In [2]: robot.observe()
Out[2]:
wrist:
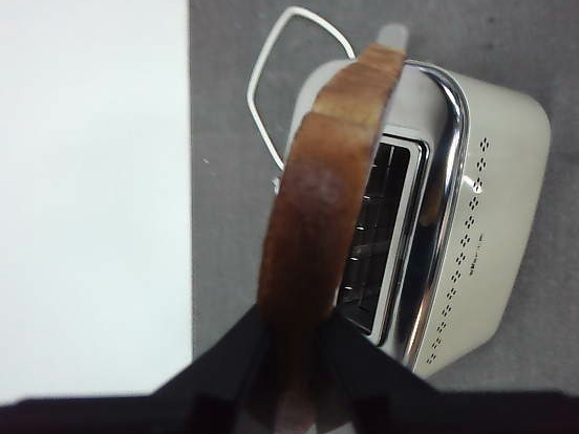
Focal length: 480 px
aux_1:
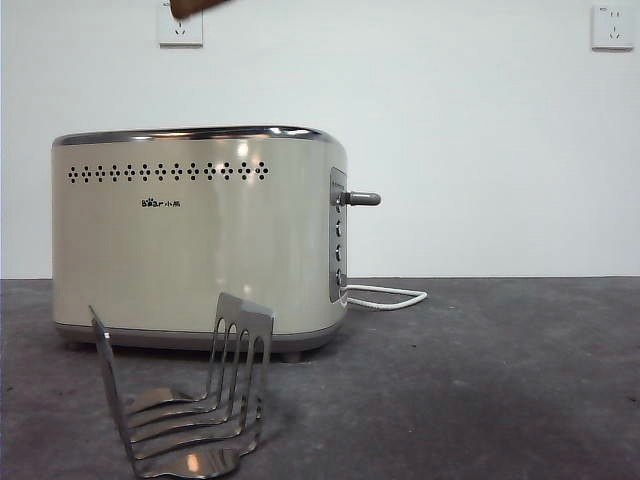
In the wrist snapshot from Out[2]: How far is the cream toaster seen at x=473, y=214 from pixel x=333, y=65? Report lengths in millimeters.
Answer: About 153 millimeters.
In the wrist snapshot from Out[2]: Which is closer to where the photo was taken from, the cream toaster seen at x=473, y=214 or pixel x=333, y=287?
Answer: Pixel x=333, y=287.
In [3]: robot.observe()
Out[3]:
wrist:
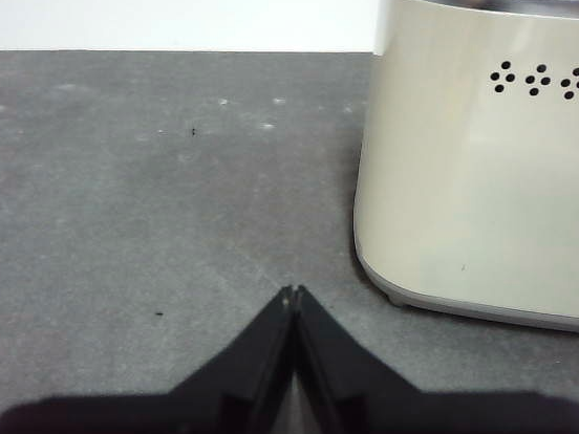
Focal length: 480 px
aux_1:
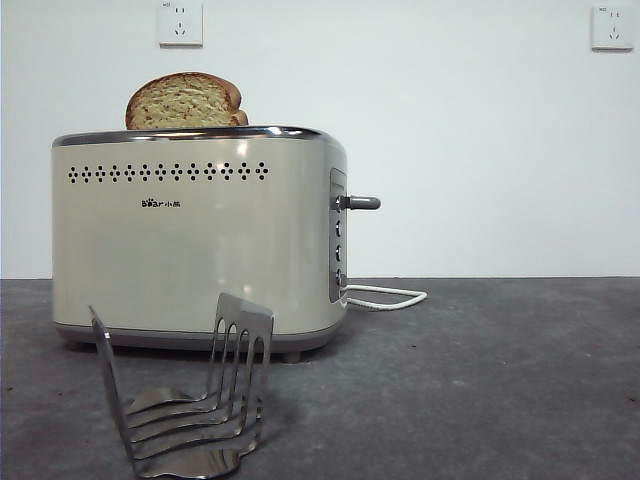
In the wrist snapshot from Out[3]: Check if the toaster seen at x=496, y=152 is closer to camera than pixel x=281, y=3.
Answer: Yep.
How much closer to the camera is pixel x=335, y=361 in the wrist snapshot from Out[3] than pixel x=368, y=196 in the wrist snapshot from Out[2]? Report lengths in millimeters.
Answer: 267 millimeters.
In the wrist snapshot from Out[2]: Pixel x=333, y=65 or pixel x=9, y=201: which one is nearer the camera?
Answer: Pixel x=333, y=65.
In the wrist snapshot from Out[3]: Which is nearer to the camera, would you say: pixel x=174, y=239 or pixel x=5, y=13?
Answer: Pixel x=174, y=239.
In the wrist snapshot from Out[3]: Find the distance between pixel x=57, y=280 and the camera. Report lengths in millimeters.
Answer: About 300 millimeters.
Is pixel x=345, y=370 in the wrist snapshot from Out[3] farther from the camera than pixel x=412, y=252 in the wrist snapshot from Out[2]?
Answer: Nope.
